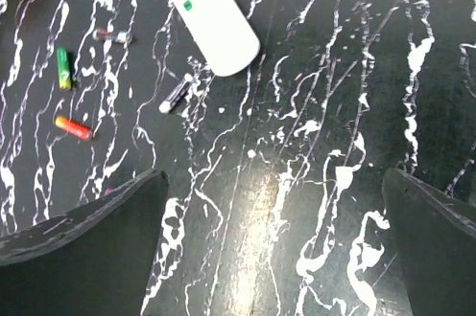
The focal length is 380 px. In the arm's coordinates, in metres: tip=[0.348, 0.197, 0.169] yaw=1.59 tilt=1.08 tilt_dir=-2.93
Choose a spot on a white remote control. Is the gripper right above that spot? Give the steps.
White remote control: pixel (226, 39)
Going straight down, the gripper lands at: (345, 187)
Error right in the image ≈ -0.090 m
Error up in the image ≈ 0.124 m
Image right, in the arm's axes = (cos(yaw), sin(yaw)) = (cos(1.59), sin(1.59)) = (-0.019, 1.000)
Image up, in the arm's axes = (-sin(yaw), cos(yaw)) = (-1.000, -0.019)
Move = error right × image right + error up × image up = -0.090 × (-0.019, 1.000) + 0.124 × (-1.000, -0.019) = (-0.122, -0.092) m
Target = tip + move = (0.348, 0.197) + (-0.122, -0.092) = (0.226, 0.105) m
Length of the move = √((-0.122)² + (-0.092)²) = 0.153 m
Lined up (within 0.02 m)? 0.153 ≥ 0.02, so no
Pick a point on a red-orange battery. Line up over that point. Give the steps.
Red-orange battery: pixel (75, 128)
Going straight down, the gripper lands at: (345, 187)
Error right in the image ≈ -0.265 m
Error up in the image ≈ 0.062 m
Image right, in the arm's axes = (cos(yaw), sin(yaw)) = (cos(1.59), sin(1.59)) = (-0.019, 1.000)
Image up, in the arm's axes = (-sin(yaw), cos(yaw)) = (-1.000, -0.019)
Move = error right × image right + error up × image up = -0.265 × (-0.019, 1.000) + 0.062 × (-1.000, -0.019) = (-0.057, -0.266) m
Target = tip + move = (0.348, 0.197) + (-0.057, -0.266) = (0.291, -0.069) m
Length of the move = √((-0.057)² + (-0.266)²) = 0.272 m
Lined up already (within 0.02 m)? 0.272 ≥ 0.02, so no
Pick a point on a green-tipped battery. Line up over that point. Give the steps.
Green-tipped battery: pixel (61, 54)
Going straight down, the gripper lands at: (345, 187)
Error right in the image ≈ -0.288 m
Error up in the image ≈ 0.143 m
Image right, in the arm's axes = (cos(yaw), sin(yaw)) = (cos(1.59), sin(1.59)) = (-0.019, 1.000)
Image up, in the arm's axes = (-sin(yaw), cos(yaw)) = (-1.000, -0.019)
Move = error right × image right + error up × image up = -0.288 × (-0.019, 1.000) + 0.143 × (-1.000, -0.019) = (-0.138, -0.291) m
Target = tip + move = (0.348, 0.197) + (-0.138, -0.291) = (0.210, -0.094) m
Length of the move = √((-0.138)² + (-0.291)²) = 0.322 m
Lined up already (within 0.02 m)? 0.322 ≥ 0.02, so no
